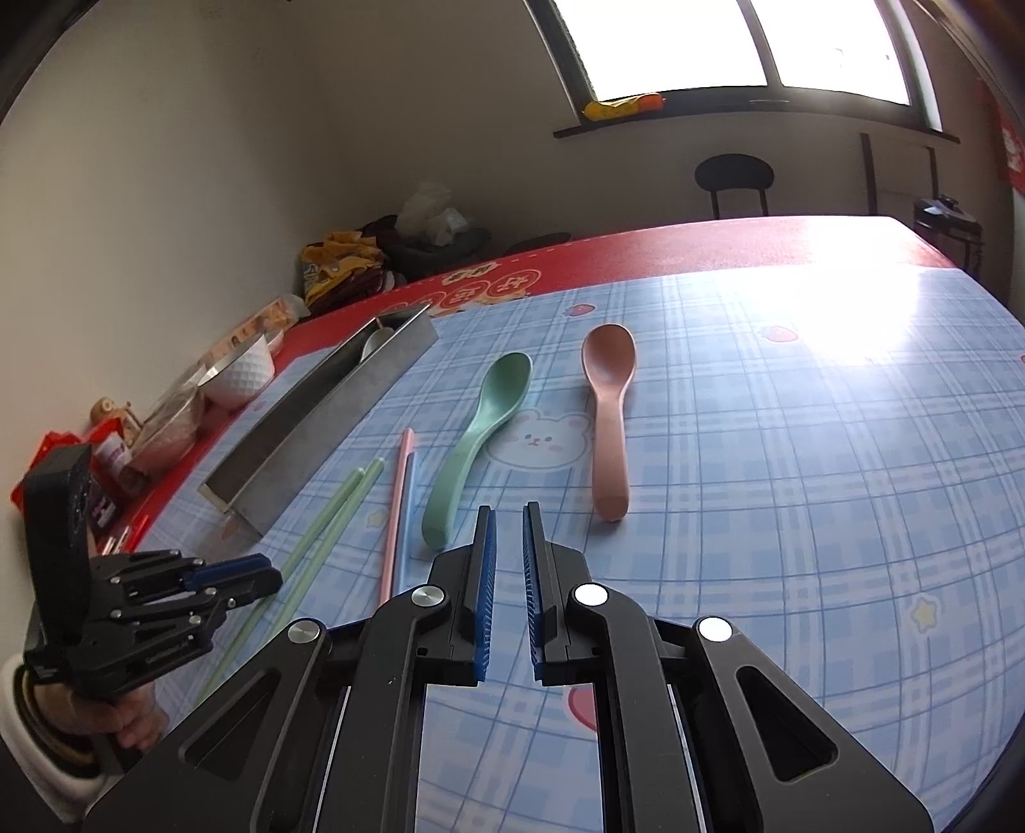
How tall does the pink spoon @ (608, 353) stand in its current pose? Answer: 2.0 centimeters
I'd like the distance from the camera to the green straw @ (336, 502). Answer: 24.1 centimeters
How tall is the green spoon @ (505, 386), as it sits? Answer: 1.9 centimeters
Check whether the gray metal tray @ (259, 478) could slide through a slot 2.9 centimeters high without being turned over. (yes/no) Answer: No
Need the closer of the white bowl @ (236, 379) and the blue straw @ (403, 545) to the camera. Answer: The blue straw
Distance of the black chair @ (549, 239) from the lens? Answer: 113.2 centimeters
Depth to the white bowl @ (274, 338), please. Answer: 67.1 centimeters
